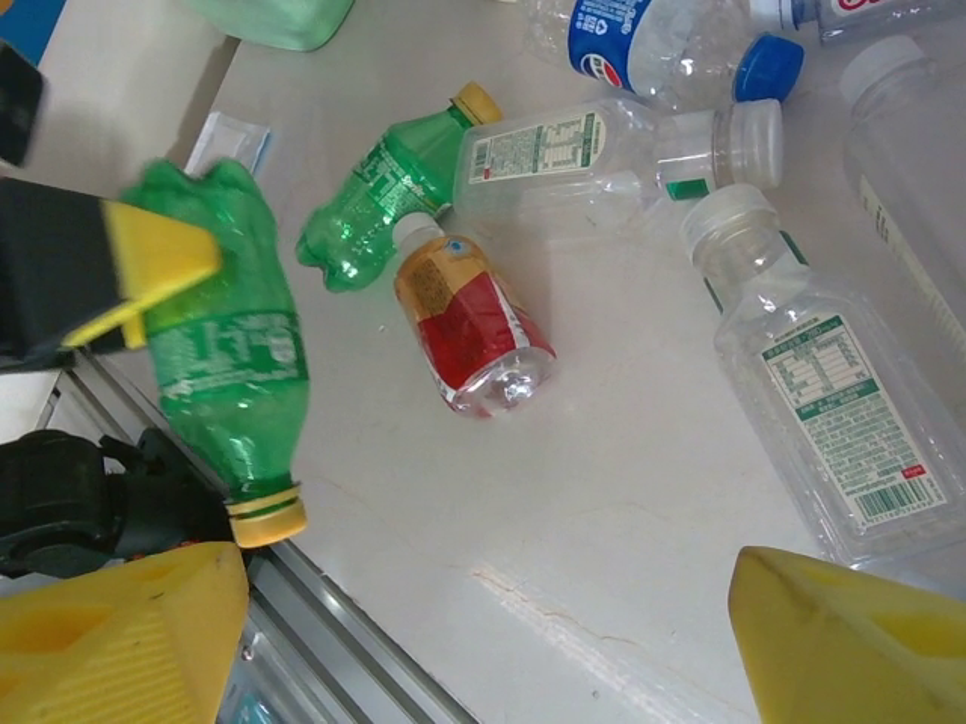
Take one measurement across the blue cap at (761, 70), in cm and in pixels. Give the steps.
Actual span ~ 2.9 cm
Edges: (740, 63), (796, 82)
Span in pixels = sqrt((796 - 740)**2 + (82 - 63)**2) = 59 px
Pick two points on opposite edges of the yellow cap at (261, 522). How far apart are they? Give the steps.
Actual span ~ 3.0 cm
Edges: (231, 528), (305, 515)
Span in pixels = sqrt((305 - 231)**2 + (528 - 515)**2) = 75 px
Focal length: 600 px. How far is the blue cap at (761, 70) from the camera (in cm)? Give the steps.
Distance from the camera = focal length * actual span / span in pixels = 600 * 2.9 / 59 = 29.5 cm
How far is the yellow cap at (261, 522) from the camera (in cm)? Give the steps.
Distance from the camera = focal length * actual span / span in pixels = 600 * 3.0 / 75 = 24.0 cm
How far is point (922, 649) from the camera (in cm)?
7.0
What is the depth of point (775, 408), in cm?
22.0
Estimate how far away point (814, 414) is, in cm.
21.0
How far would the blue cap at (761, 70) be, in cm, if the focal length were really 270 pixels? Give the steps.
Distance from the camera = focal length * actual span / span in pixels = 270 * 2.9 / 59 = 13.3 cm
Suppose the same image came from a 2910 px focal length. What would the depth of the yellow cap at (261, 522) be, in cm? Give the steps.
Distance from the camera = focal length * actual span / span in pixels = 2910 * 3.0 / 75 = 116.4 cm
